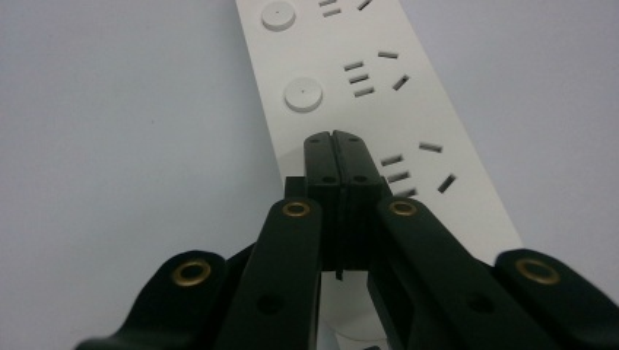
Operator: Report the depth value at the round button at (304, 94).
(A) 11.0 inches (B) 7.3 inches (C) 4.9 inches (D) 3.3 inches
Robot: (C)
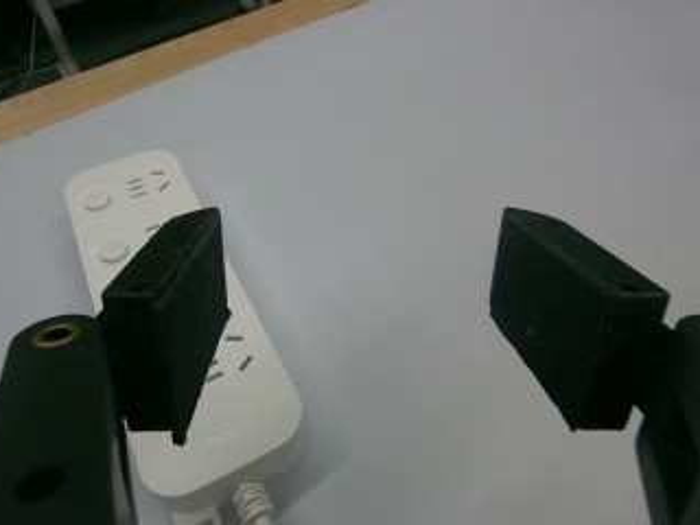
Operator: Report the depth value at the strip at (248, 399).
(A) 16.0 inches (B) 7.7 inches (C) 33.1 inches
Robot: (B)
